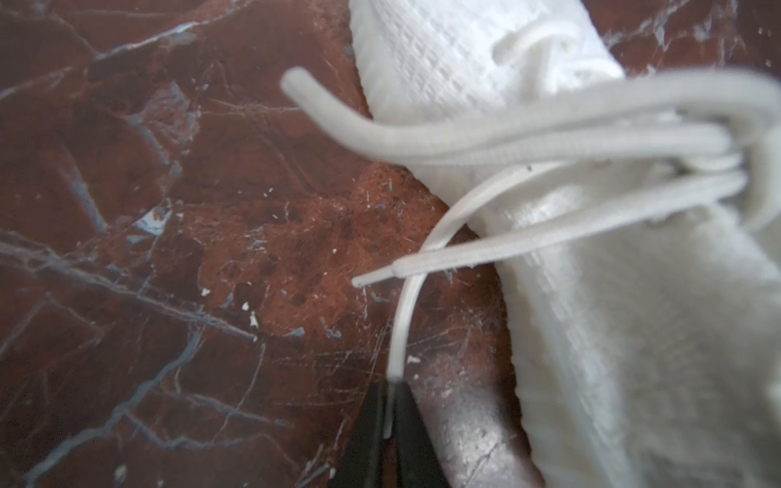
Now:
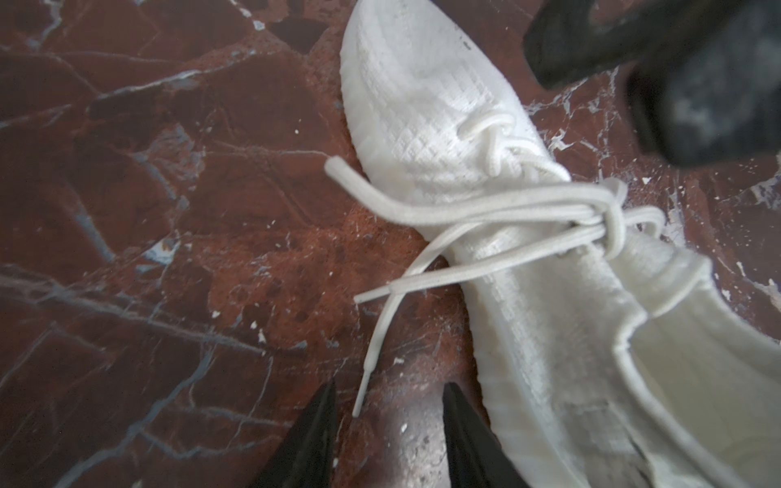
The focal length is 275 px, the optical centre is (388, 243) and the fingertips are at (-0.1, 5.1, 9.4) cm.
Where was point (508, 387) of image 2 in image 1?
[557, 411]
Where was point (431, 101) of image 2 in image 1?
[456, 13]
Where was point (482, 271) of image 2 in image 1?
[522, 246]
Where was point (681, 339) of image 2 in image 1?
out of view
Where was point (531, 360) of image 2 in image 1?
[596, 381]
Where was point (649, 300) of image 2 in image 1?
out of view
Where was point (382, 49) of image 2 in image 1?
out of view
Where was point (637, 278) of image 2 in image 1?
out of view
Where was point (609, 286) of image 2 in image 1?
[758, 274]
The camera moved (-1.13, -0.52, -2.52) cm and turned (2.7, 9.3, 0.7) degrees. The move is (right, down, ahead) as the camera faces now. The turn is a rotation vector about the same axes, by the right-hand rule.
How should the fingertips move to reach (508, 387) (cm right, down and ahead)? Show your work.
Same point in image 1: (557, 411)
Lens distortion: small
Without the rotation = (557, 411) rotated by (-2.7, -9.3, -0.7) degrees = (506, 413)
Shift in y = 413 - 387 = 26 px
Pixels from centre = 413 - 243 = 170 px
Depth = (focal length * move down - pixels from centre * move ahead) / shift = (275 * (-0.52) - 170 * (-2.52)) / 26 = (-143 - (-428.4)) / 26 = 285.4 / 26 = 11.0 cm
Right of the camera: about 4.8 cm
Down from the camera: about 5.4 cm
From the fingertips = (right, down, depth) - fingertips = (4.8, 5.4, 11.0) - (-0.1, 5.1, 9.4) = (4.9, 0.3, 1.6) cm
Between the fingers? maybe
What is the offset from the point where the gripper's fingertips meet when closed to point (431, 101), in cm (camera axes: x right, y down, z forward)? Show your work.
Same point in image 1: (456, 13)
Lens distortion: small
Without the rotation = (456, 13) rotated by (-2.7, -9.3, -0.7) degrees = (406, 39)
Shift in y = 39 - 101 = -62 px
Pixels from centre = 39 - 243 = -204 px
Depth = (focal length * move down - pixels from centre * move ahead) / shift = (275 * (-0.52) - (-204) * (-2.52)) / (-62) = (-143 - 514.08) / (-62) = -657.08 / (-62) = 10.6 cm
Right of the camera: about 1.7 cm
Down from the camera: about -5.1 cm
From the fingertips = (right, down, depth) - fingertips = (1.7, -5.1, 10.6) - (-0.1, 5.1, 9.4) = (1.8, -10.2, 1.2) cm
Between the fingers? no
